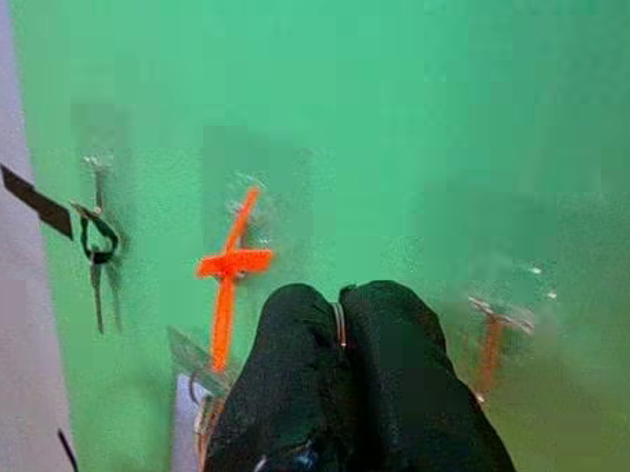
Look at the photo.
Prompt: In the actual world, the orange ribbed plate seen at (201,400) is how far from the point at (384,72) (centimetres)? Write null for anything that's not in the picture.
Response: null

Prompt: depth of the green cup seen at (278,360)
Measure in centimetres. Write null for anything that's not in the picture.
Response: null

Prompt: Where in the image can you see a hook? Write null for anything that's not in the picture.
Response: (489,352)

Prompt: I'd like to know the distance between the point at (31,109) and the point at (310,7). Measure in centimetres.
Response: 21.8

